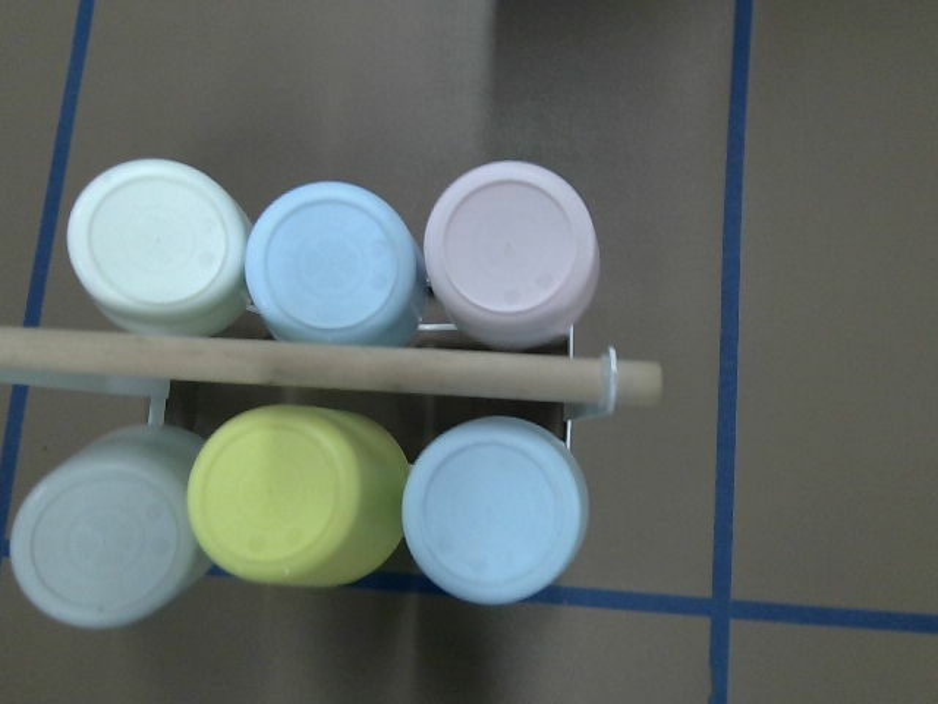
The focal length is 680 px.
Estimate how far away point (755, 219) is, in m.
0.384
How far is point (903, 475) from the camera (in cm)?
36.2
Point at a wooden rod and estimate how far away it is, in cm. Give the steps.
Position in the image: (405, 370)
Edge pixels: (302, 386), (305, 343)
Size in the image = √((305 − 302)² + (386 − 343)²) = 43 px
True size ≈ 1.3 cm
Depth = focal length × true size ÷ size in the image = 680 × 1.3 ÷ 43 = 20.6 cm
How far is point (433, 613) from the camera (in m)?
0.364
